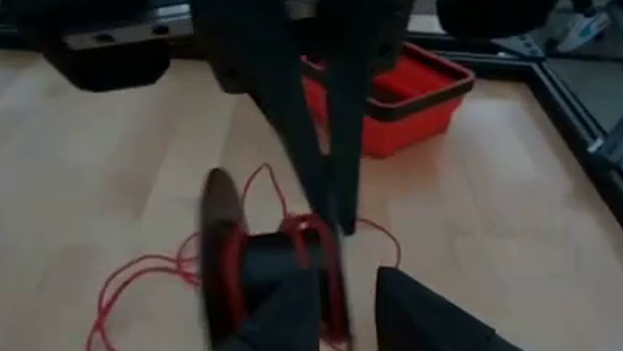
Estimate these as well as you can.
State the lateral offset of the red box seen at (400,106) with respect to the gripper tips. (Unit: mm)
66 mm right.
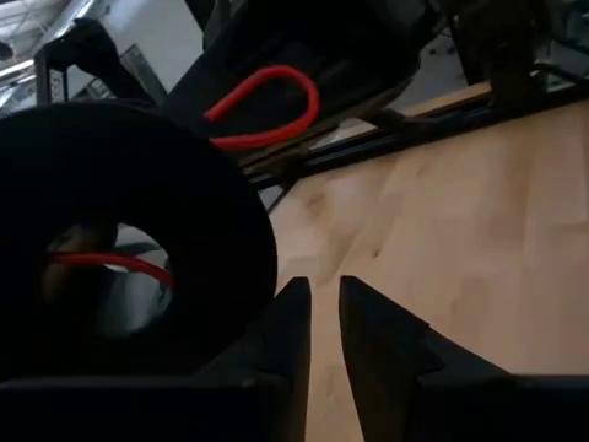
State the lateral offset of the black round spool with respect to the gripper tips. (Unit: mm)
30 mm left.
